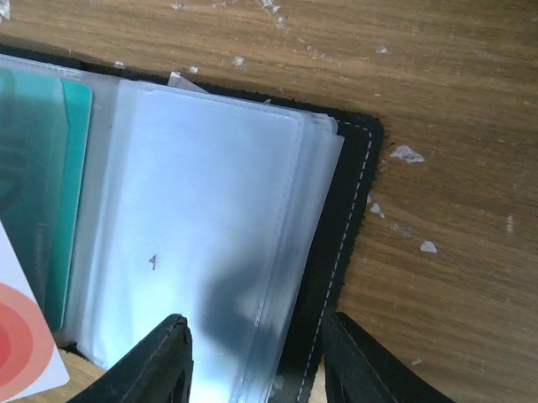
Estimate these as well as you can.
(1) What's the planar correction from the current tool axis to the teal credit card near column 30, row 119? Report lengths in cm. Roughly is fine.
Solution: 7cm to the left / 5cm up
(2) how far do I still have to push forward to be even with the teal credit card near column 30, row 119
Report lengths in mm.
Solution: 42mm
